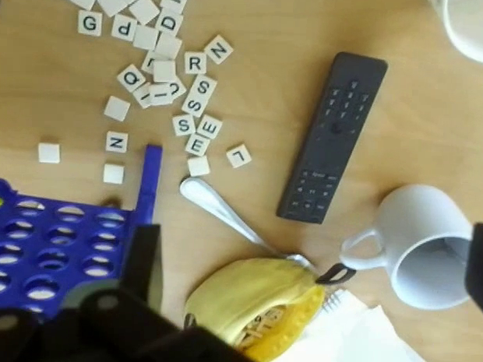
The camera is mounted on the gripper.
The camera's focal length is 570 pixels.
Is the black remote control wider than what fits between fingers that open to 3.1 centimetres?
yep

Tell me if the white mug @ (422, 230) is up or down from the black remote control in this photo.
down

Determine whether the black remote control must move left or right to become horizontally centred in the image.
left

